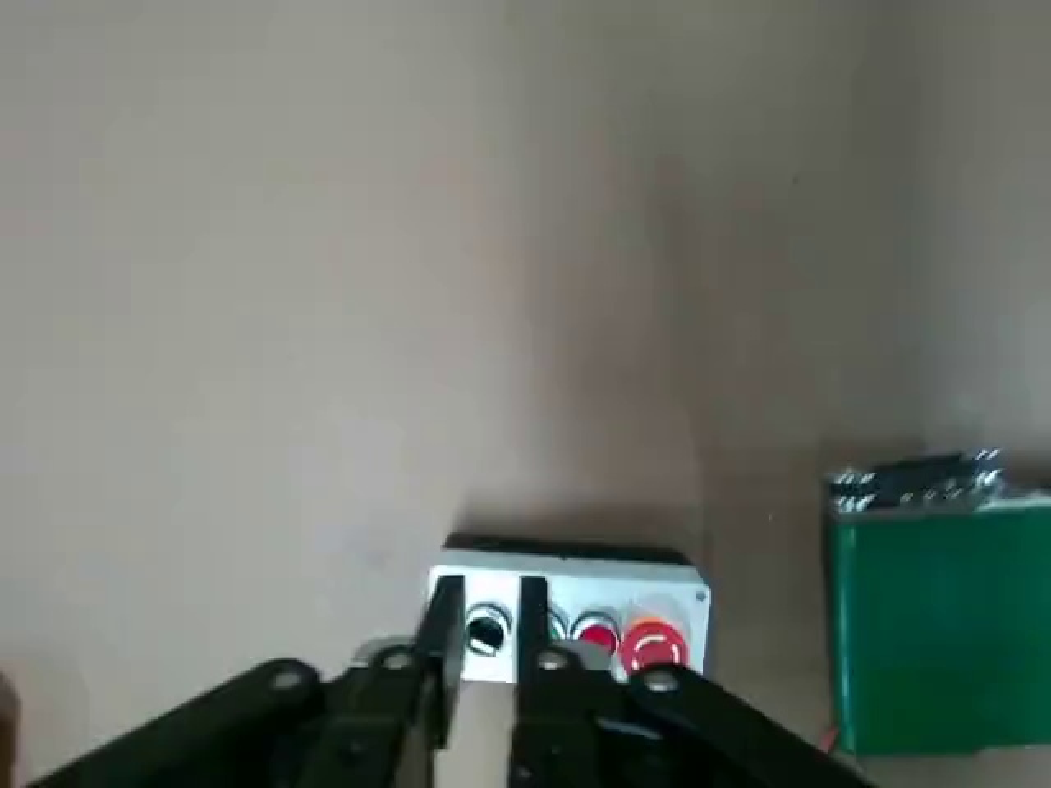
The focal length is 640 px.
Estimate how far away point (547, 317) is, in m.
0.433
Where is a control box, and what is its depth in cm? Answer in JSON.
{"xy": [636, 603], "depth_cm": 38.4}
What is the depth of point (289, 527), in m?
0.447
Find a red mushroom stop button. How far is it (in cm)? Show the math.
Position in the image: (654, 641)
Opposite edges: (620, 649), (683, 638)
Span in pixels = sqrt((683 - 620)^2 + (649 - 638)^2) = 64 px
Actual span ≈ 3.7 cm
Distance from the camera = focal length * actual span / span in pixels = 640 * 3.7 / 64 = 37.0 cm
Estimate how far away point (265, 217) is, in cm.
42.6
